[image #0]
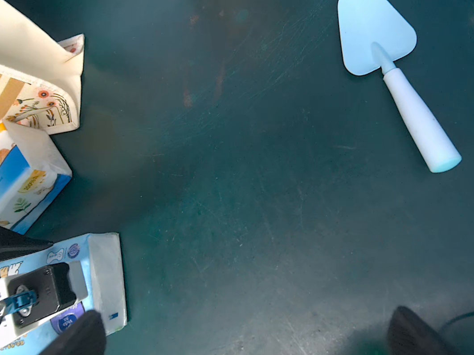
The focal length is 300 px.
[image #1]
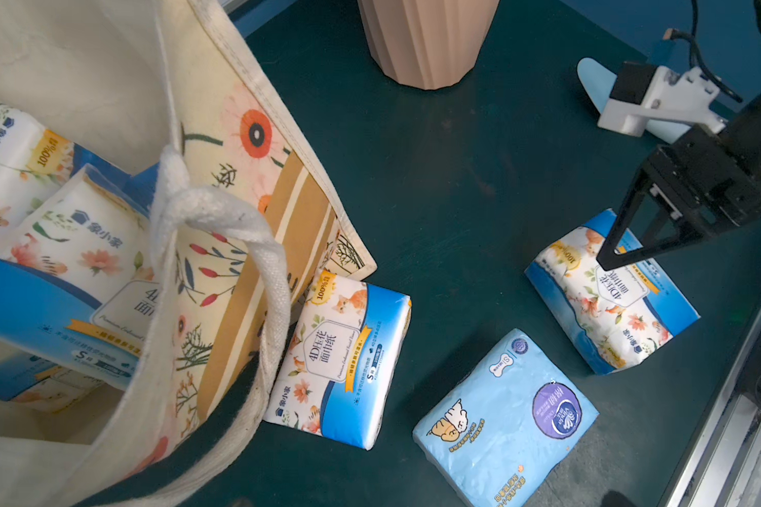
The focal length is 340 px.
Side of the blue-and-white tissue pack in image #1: right.
